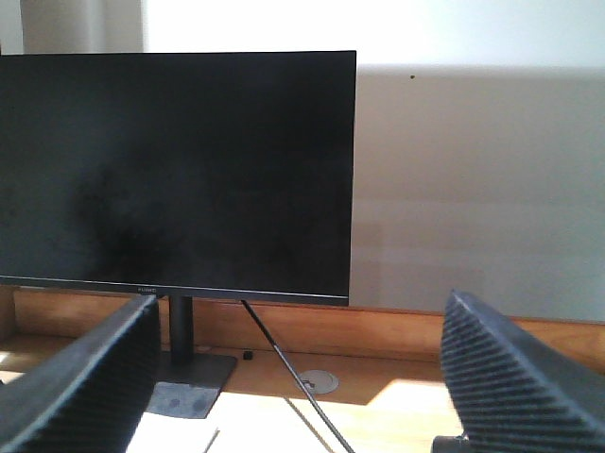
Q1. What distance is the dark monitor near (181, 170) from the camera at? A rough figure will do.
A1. 61 cm

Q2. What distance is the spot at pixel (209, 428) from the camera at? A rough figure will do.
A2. 59 cm

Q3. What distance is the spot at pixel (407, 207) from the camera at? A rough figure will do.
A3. 97 cm

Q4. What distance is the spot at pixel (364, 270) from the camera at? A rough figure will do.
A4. 99 cm

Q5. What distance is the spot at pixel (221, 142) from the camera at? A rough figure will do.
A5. 60 cm

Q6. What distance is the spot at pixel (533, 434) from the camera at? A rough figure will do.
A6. 7 cm

